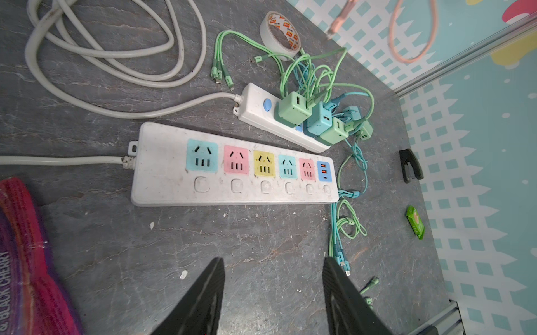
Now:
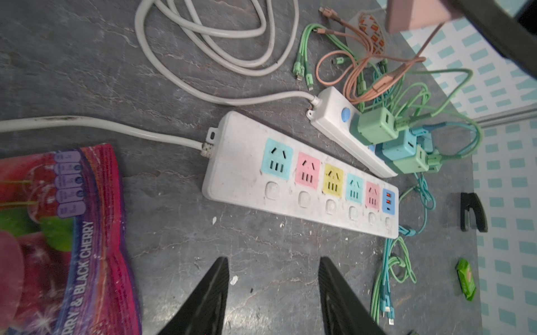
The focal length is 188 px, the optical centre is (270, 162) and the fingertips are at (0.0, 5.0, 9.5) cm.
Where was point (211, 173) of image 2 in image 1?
[134, 182]
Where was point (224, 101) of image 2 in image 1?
[142, 115]
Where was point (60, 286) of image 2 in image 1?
out of view
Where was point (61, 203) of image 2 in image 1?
out of view
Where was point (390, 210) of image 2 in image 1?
[327, 178]
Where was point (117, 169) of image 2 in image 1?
[30, 198]
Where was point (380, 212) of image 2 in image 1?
[317, 181]
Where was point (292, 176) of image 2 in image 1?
[221, 167]
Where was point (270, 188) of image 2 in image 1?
[198, 182]
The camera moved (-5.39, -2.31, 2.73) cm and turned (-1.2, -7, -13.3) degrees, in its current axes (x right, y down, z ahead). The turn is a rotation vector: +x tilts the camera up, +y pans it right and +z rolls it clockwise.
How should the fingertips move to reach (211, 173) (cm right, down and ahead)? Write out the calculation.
Match in image 1: (134, 182)
Lens distortion: small
Without the rotation = (134, 182) rotated by (1.2, 7, 13.3) degrees = (166, 150)
Shift in x = 166 - 211 = -45 px
Pixels from centre = 166 - 270 = -104 px
Depth = (focal length * move right - pixels from centre * move ahead) / shift = (188 * (-5.39) - (-104) * 2.73) / (-45) = (-1013.32 - (-283.92)) / (-45) = -729.4 / (-45) = 16.2 cm
Right of the camera = (x - centre x) * depth / focal length = (211 - 270) * 16.2 / 188 = -5.1 cm
Down from the camera = (y - centre y) * depth / focal length = (173 - 162) * 16.2 / 188 = 0.9 cm
Offset = (right, down, depth) - fingertips = (-5.1, 0.9, 16.2) - (0.0, 5.0, 9.5) = (-5.1, -4.1, 6.7) cm
Between the fingers? no
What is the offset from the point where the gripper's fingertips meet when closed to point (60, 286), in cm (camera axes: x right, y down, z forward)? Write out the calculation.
Match in image 1: out of view, so can't triangulate
Estimated depth: about 10.6 cm
Right of the camera: about -11.9 cm
Down from the camera: about 6.6 cm
Offset = (right, down, depth) - fingertips = (-11.9, 6.6, 10.6) - (0.0, 5.0, 9.5) = (-11.9, 1.6, 1.1) cm
Between the fingers? no
